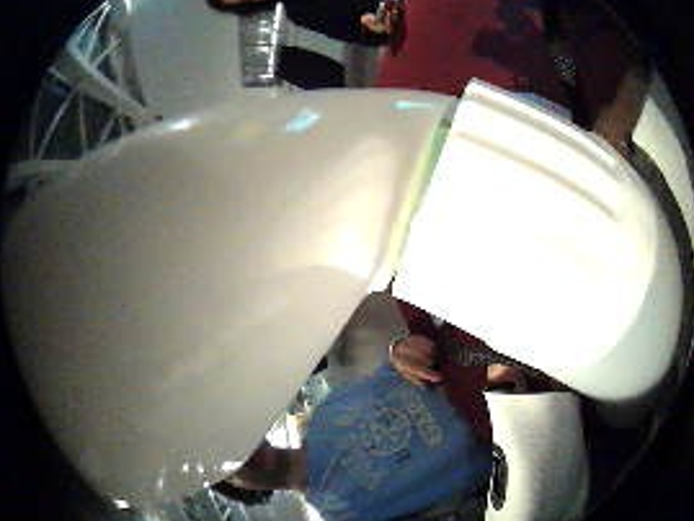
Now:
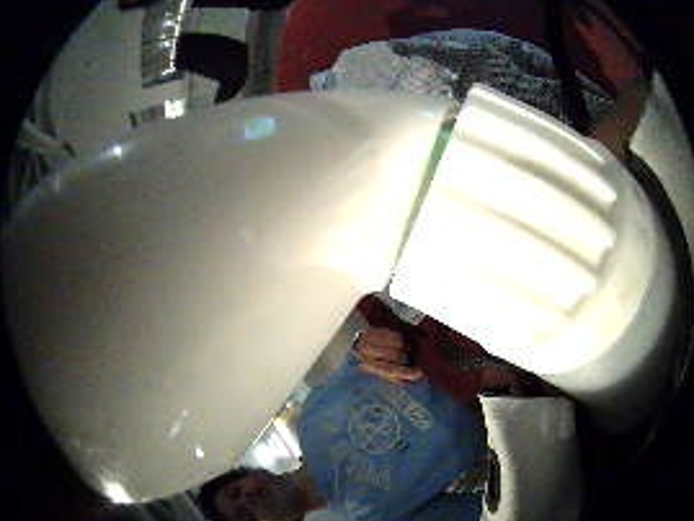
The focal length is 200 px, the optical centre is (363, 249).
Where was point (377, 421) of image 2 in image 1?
[389, 425]
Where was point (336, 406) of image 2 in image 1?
[355, 404]
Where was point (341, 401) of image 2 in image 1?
[361, 400]
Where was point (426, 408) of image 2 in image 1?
[439, 425]
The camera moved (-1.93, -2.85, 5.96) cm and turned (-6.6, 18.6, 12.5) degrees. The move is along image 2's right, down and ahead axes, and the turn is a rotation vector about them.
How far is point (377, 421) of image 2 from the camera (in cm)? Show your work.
Match in image 1: (389, 425)
Lens distortion: too large to triangulate
Estimated depth ≈ 35.8 cm
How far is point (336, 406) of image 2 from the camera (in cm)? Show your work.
Match in image 1: (355, 404)
Lens distortion: too large to triangulate
Estimated depth ≈ 41.9 cm
